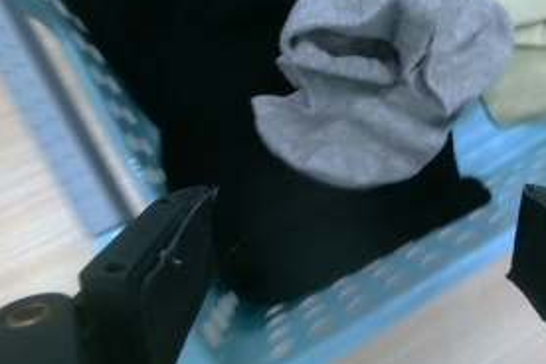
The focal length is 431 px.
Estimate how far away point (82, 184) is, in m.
0.122
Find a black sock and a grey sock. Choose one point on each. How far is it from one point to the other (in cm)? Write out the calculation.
Black sock: at (230, 95), depth ≈ 19.7 cm
Grey sock: at (389, 70), depth ≈ 18.4 cm
Difference in the image plane ≈ 7.1 cm
Depth difference = 19.7 - 18.4 = 1.3 cm
Straight-line distance = √(difference in the image plane² + depth difference²) = √(7.1² + 1.3²) = 7.2 cm
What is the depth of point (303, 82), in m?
0.188
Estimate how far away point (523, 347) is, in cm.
22.9
